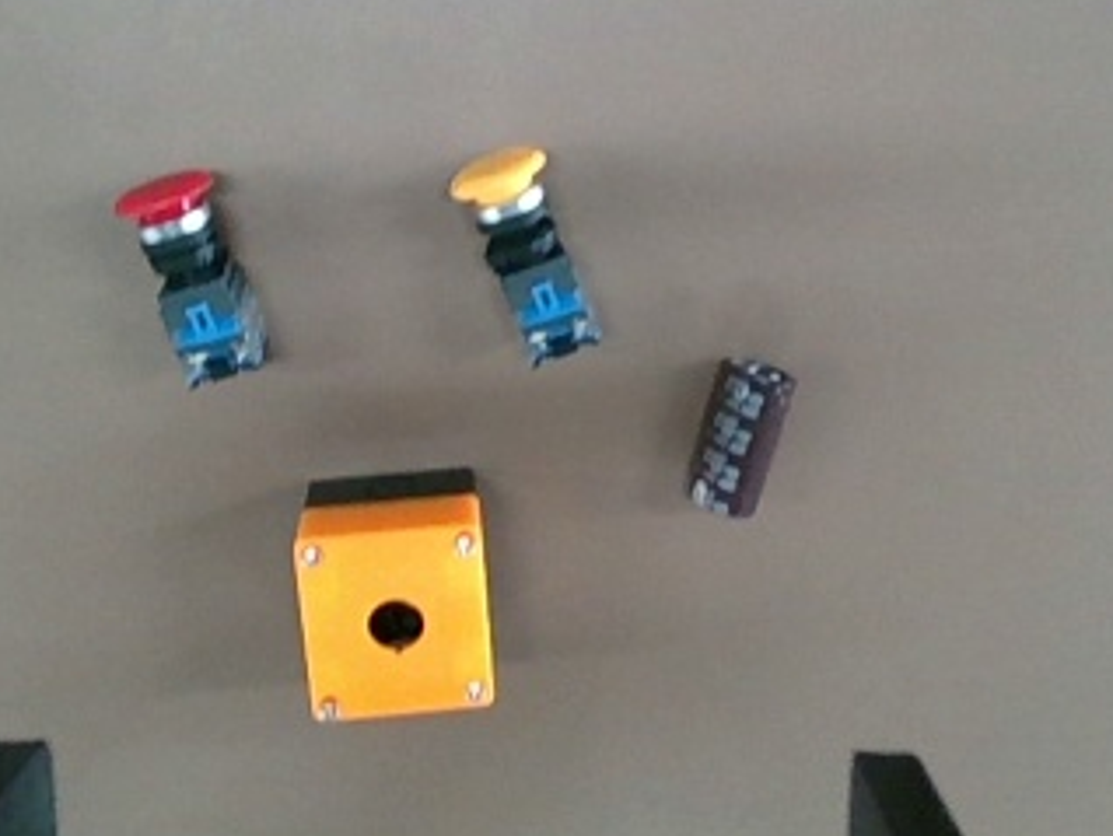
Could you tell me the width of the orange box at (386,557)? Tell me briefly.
To grasp the orange box at (386,557), the gripper must open about 7.3 centimetres.
